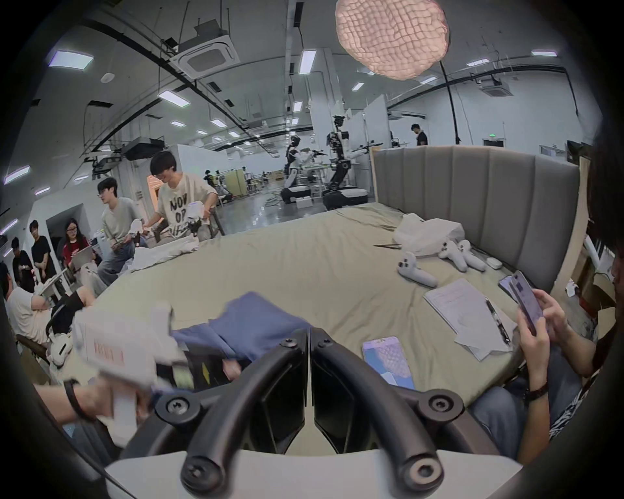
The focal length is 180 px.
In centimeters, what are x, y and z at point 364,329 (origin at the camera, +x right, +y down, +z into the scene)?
(10.7, 16.4, 34.7)

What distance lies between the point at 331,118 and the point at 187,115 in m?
5.423

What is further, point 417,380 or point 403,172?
point 403,172

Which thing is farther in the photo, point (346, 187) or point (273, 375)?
point (346, 187)

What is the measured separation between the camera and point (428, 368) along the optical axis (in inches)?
9.02

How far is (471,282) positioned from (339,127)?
2.795 m

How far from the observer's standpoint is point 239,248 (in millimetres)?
865

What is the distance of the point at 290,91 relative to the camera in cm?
512.5

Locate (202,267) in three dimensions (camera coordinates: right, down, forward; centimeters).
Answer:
(-49.2, 8.0, 73.1)

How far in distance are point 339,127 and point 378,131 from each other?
66.4cm

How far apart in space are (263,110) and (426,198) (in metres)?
8.012

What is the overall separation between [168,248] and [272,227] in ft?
2.364

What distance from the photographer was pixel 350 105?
5845mm

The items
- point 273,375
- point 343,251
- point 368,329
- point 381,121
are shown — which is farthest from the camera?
point 381,121

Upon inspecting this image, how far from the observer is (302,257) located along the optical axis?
67.1 cm

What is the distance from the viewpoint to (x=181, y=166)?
5299 mm

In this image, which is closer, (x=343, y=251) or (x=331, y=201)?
(x=343, y=251)

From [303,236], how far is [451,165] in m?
0.698

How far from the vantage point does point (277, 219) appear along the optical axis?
126.07 inches

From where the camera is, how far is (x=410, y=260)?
0.459 metres

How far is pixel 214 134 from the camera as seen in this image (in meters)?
5.971

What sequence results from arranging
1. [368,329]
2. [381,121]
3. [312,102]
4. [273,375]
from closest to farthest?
1. [273,375]
2. [368,329]
3. [381,121]
4. [312,102]

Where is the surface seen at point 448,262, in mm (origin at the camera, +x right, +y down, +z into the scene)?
(427, 39, 477)
